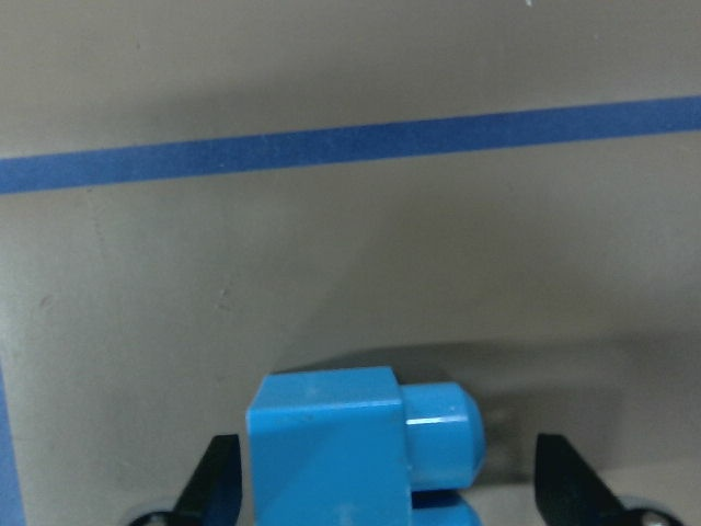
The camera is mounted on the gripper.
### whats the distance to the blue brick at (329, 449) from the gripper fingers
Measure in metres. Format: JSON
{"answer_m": 0.045}

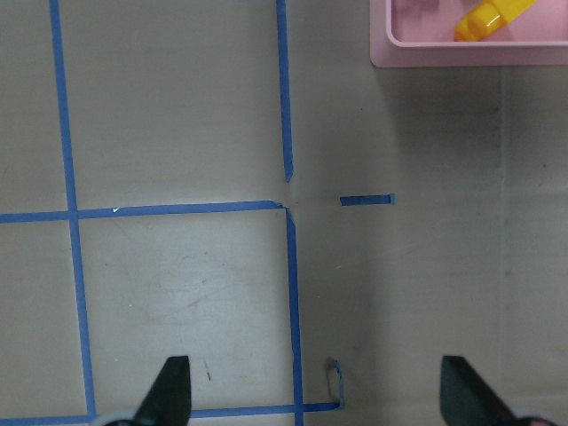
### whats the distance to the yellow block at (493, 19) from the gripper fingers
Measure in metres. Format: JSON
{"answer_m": 0.387}

